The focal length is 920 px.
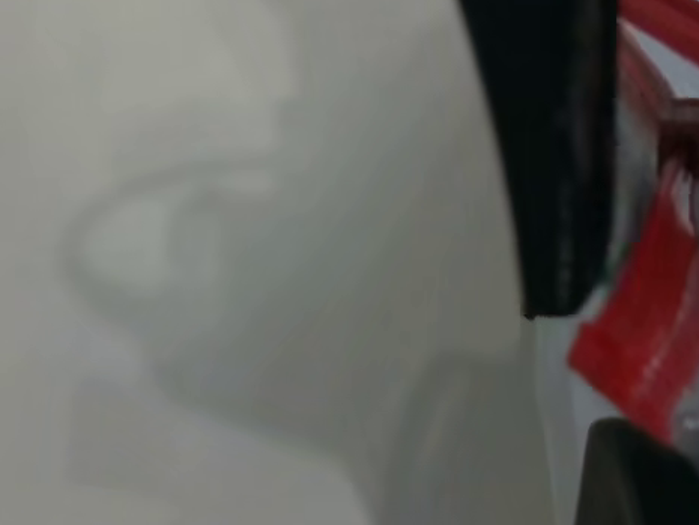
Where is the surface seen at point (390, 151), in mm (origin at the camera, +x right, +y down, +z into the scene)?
(13, -37, 303)

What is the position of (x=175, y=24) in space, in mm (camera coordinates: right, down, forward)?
(-62, -84, 326)

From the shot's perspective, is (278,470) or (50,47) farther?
(50,47)

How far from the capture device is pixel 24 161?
0.983 ft

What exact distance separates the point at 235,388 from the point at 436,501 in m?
0.065

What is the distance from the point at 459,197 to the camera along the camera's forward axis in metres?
0.296

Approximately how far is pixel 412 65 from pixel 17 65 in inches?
5.37

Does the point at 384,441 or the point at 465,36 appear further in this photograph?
the point at 465,36

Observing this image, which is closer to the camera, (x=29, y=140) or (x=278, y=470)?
(x=278, y=470)

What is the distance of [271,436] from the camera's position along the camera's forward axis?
0.258 m

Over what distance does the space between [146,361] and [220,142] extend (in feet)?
0.261

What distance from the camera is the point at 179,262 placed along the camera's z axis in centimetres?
28.4

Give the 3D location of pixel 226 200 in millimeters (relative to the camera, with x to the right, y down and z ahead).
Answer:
(-40, -20, 294)

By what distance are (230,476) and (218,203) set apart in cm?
8.8

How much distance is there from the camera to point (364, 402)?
26.4cm

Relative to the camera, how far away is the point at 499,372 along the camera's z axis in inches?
10.59

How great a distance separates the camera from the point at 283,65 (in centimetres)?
31.9

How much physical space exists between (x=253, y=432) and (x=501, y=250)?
95 millimetres

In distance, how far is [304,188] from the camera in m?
0.297

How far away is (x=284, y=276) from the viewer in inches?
11.11

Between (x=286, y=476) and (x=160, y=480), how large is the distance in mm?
35
